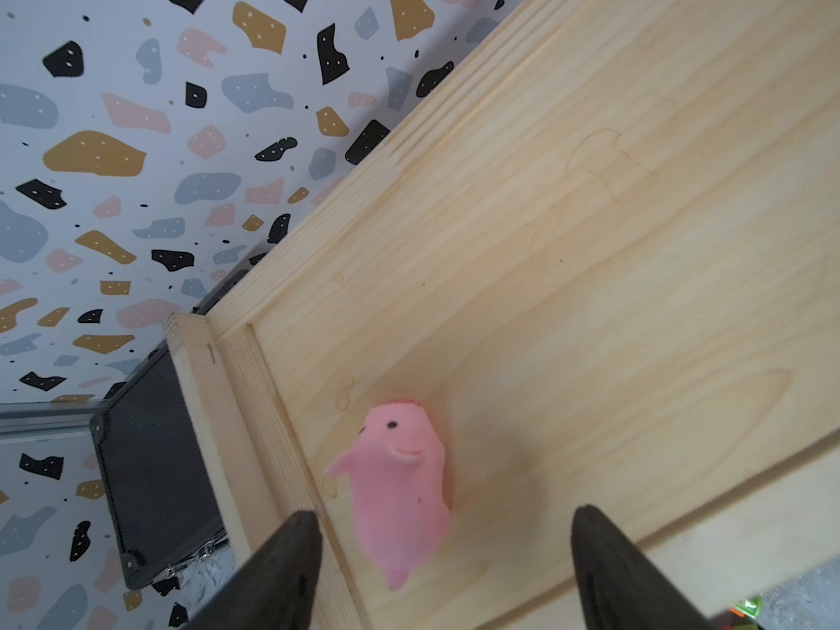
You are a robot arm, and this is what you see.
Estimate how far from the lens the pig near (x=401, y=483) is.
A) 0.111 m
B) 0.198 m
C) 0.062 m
A
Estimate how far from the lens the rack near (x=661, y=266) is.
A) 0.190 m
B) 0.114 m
B
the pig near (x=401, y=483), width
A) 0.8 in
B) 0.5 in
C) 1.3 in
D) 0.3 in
C
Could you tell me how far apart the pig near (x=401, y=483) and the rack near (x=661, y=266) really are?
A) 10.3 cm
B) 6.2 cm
A
